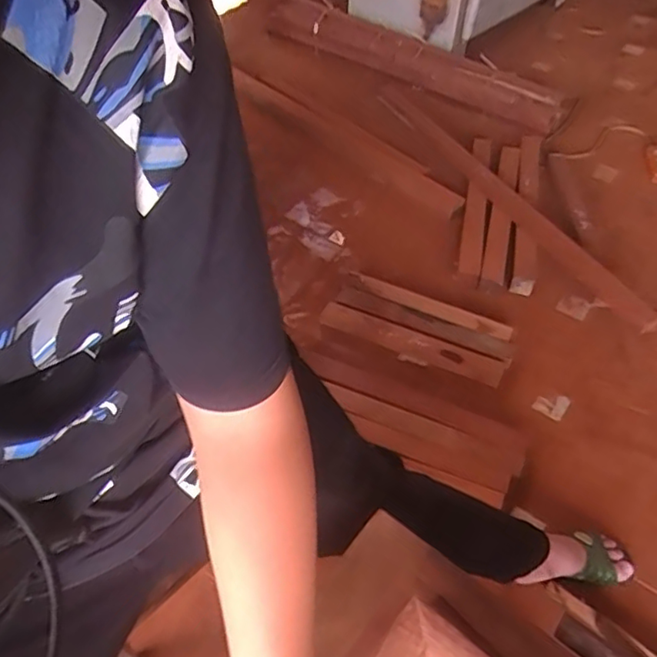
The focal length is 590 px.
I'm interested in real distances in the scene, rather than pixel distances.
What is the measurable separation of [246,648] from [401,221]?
1472 mm

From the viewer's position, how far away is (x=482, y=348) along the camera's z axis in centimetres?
136.0

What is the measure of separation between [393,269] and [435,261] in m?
0.14

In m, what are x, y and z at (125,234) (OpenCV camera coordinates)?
(-0.088, -0.041, 0.257)

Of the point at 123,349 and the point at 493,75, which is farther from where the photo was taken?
the point at 493,75

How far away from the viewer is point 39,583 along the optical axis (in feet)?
1.33

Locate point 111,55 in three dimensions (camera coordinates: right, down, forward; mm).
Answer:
(-79, -100, 216)

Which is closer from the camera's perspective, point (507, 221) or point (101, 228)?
point (101, 228)

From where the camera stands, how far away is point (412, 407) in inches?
48.91

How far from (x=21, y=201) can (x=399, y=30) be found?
2483mm

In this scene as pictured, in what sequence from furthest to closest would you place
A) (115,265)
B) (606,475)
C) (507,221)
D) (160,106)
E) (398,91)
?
(398,91) > (507,221) > (606,475) > (115,265) > (160,106)

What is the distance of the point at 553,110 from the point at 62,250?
2058 millimetres

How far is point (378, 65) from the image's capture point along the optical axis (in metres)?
2.25

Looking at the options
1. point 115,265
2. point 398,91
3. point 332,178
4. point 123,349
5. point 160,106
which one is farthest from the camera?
point 398,91

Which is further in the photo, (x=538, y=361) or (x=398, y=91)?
(x=398, y=91)

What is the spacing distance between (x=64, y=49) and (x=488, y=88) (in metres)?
2.15

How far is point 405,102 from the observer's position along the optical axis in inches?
79.66

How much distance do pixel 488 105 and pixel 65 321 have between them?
219.4cm

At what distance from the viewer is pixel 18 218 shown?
0.23 m

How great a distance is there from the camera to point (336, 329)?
1.42 m

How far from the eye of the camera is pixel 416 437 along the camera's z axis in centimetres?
120.5

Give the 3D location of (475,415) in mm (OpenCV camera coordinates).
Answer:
(300, 177, 1215)

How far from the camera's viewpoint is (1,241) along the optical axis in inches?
9.25
